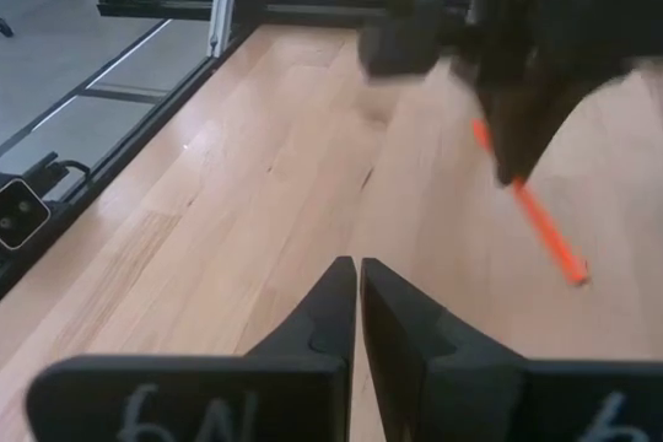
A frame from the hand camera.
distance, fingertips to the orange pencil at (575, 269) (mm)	226
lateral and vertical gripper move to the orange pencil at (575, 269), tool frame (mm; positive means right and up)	(162, -68)
